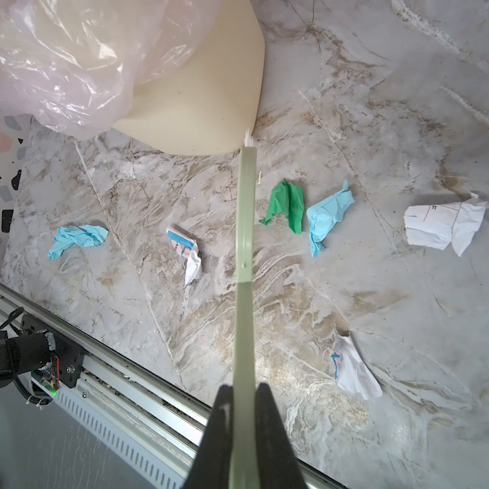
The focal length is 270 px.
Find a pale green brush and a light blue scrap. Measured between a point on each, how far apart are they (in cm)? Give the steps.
Pale green brush: pixel (248, 467), depth ≈ 6.3 cm
Light blue scrap: pixel (324, 214), depth ≈ 31.4 cm
Difference in the image plane ≈ 12.0 cm
Depth difference = 31.4 - 6.3 = 25.1 cm
Distance = √(difference in the image plane² + depth difference²) = √(12.0² + 25.1²) = 27.8 cm
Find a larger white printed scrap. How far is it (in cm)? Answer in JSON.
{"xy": [439, 225], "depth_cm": 27.2}
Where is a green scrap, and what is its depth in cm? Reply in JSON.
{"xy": [287, 197], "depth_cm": 34.2}
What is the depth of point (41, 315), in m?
0.567
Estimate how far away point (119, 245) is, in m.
0.490
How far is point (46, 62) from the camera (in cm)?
17.5
